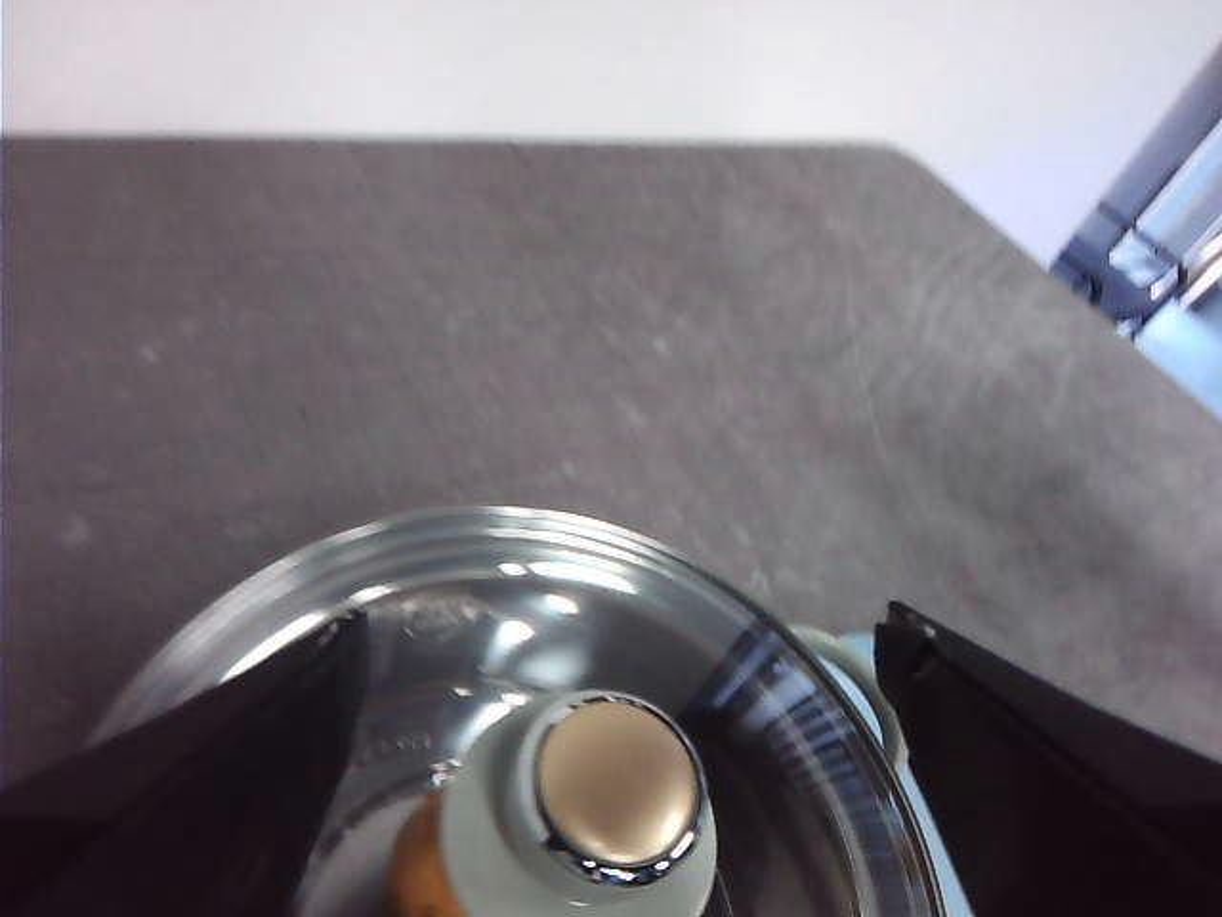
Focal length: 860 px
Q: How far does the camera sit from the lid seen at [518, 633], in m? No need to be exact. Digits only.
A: 0.33
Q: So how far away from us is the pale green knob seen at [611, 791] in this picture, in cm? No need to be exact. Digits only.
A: 20
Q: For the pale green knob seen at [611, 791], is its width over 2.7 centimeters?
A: Yes
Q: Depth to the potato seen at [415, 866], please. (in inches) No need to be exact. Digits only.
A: 11
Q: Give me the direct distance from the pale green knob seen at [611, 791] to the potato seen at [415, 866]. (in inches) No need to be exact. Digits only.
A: 5
